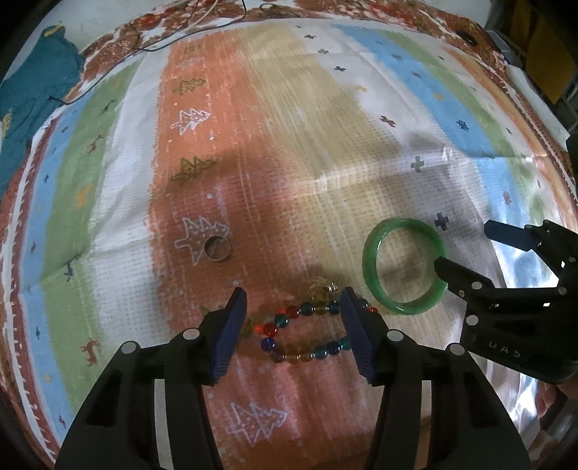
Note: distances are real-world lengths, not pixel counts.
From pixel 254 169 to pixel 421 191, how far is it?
14.0cm

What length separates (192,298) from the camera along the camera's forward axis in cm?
13.5

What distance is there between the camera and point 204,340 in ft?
0.249

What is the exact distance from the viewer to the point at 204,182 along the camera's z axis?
6.28 inches

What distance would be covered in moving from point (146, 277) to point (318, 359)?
0.133 metres

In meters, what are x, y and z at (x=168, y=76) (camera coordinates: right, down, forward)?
(-0.173, -0.224, 0.209)

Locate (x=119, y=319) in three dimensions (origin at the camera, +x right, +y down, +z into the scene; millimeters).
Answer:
(-132, 61, 122)

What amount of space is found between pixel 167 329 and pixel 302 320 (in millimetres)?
93

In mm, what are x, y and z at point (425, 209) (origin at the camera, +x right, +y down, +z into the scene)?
(112, -25, 162)

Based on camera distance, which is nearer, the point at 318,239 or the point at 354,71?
the point at 318,239

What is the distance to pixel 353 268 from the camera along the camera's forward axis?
5.86 inches

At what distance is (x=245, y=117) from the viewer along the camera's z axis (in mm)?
186

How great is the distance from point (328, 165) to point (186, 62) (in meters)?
0.275

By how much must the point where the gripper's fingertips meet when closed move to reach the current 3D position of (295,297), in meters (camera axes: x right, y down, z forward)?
(0.002, 0.004, 0.012)

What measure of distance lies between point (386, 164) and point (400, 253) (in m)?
0.076

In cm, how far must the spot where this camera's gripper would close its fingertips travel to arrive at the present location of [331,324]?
3.4

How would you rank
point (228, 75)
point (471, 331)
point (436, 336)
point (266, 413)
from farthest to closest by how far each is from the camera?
point (228, 75) → point (436, 336) → point (266, 413) → point (471, 331)

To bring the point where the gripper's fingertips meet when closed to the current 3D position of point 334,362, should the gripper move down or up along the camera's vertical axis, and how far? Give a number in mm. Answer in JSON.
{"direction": "down", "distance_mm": 47}

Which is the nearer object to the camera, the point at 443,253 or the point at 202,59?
the point at 443,253

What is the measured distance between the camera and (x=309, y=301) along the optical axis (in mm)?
142

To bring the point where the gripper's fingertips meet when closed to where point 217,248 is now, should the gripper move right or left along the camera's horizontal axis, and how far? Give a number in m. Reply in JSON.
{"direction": "left", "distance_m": 0.052}

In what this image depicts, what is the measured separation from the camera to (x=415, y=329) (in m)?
0.136

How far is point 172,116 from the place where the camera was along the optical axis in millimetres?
185

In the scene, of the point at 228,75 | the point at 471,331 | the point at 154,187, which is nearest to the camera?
the point at 471,331

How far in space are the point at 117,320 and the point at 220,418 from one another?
104mm

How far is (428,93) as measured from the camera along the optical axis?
22.1cm

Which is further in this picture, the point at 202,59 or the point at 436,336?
the point at 202,59
